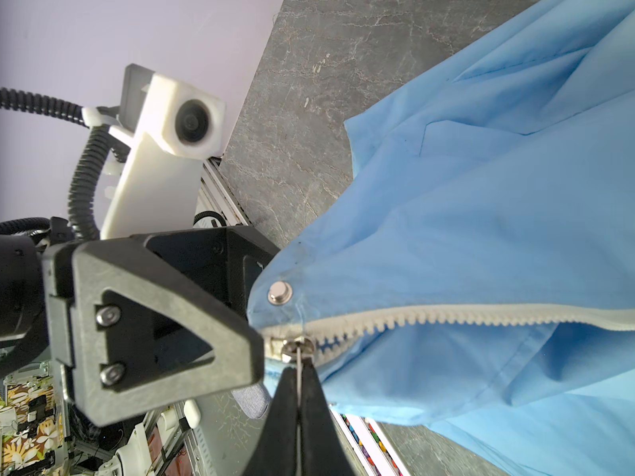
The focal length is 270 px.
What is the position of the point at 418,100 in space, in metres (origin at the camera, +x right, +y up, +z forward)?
(0.109, 0.140, 0.296)

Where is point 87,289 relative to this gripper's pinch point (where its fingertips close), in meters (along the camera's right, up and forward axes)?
(-0.077, 0.030, -0.002)

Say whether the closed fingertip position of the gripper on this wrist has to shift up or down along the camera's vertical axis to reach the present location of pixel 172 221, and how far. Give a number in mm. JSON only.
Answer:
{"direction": "up", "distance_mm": 56}

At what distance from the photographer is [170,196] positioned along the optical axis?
0.13 m

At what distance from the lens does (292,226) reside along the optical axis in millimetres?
444

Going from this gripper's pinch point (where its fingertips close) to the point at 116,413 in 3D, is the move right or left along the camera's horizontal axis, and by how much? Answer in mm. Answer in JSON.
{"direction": "left", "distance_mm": 63}

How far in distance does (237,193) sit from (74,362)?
46.5cm

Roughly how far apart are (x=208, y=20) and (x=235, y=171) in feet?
0.81

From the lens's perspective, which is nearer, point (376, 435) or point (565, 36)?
point (565, 36)

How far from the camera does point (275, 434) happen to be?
0.06 meters

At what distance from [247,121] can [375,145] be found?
12.03 inches

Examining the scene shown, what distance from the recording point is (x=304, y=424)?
0.222 ft

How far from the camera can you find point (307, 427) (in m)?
0.07

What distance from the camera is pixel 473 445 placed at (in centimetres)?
26.6

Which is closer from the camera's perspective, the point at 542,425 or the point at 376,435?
the point at 542,425

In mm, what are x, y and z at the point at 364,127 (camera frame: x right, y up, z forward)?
(58, 129, 336)

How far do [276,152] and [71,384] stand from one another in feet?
1.37

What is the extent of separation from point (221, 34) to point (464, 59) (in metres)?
0.42

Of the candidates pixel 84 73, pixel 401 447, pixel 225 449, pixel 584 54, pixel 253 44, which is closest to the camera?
pixel 584 54

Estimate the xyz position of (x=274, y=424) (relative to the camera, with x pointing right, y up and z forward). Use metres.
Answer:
(-0.011, -0.043, 0.067)

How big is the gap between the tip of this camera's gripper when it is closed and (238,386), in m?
0.02

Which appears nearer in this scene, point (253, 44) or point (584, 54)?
point (584, 54)

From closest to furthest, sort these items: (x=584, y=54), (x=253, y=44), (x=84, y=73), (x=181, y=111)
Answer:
1. (x=181, y=111)
2. (x=584, y=54)
3. (x=84, y=73)
4. (x=253, y=44)

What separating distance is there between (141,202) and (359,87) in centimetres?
33.0

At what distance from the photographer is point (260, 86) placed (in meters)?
0.49

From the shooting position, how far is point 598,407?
0.20 m

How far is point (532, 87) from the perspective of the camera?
0.25 metres
